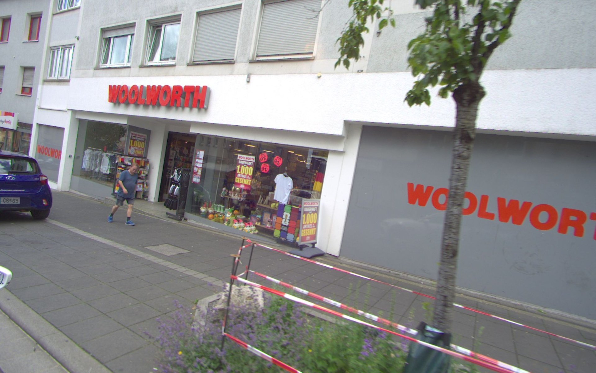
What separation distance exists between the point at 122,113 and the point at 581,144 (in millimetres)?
12013

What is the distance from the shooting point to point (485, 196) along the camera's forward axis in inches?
208

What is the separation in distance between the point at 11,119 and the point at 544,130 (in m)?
22.0

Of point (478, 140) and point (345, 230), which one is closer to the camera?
point (478, 140)

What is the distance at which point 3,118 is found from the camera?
53.3 ft

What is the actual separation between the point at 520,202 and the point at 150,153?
1147 centimetres

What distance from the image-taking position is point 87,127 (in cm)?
1313

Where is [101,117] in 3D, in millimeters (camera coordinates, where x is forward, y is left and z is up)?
(11554, 7452, 2802)

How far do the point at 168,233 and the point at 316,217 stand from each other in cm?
354

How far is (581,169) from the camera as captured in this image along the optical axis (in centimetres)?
464

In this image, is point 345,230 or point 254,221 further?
point 254,221

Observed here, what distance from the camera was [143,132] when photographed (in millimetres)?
11442

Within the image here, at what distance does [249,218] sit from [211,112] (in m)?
3.21

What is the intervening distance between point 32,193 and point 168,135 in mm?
5188

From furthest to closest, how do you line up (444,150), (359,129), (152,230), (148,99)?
(148,99)
(152,230)
(359,129)
(444,150)

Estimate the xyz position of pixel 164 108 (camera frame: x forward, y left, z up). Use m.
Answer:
(9.34, 4.11, 2.54)

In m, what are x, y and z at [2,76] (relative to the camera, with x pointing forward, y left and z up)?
(18.00, 17.43, 6.67)

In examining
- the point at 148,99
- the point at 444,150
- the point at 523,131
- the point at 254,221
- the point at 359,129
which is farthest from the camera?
the point at 148,99

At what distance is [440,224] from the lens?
5.61 meters

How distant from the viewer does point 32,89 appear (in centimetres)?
1681

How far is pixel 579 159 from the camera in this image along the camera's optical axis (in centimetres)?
467

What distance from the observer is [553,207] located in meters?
4.79

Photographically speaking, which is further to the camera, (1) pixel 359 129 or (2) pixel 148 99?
(2) pixel 148 99
